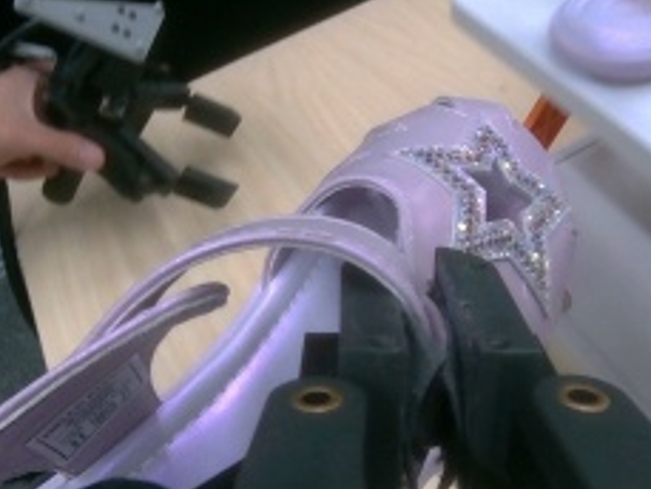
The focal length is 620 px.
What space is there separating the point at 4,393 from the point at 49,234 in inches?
32.11

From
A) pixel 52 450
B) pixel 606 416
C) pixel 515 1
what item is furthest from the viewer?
pixel 515 1

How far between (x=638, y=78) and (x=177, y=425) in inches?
7.79

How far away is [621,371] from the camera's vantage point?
0.33m

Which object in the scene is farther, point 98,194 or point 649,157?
point 98,194

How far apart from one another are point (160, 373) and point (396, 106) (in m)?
0.27

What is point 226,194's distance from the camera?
433 millimetres

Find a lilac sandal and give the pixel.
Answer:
[322, 299]

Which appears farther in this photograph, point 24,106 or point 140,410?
point 24,106

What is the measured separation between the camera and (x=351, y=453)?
0.06 meters

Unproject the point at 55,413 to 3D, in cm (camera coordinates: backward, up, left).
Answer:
(-12.1, -3.3, 5.2)

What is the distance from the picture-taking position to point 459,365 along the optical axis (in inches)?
3.31

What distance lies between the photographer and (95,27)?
36.8 centimetres

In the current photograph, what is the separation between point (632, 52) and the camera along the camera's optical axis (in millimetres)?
218

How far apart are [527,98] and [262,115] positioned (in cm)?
21.7

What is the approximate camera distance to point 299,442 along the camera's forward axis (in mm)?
63

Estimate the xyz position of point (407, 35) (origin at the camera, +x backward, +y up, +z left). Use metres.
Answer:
(-0.556, 0.188, -0.075)

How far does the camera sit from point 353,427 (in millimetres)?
65
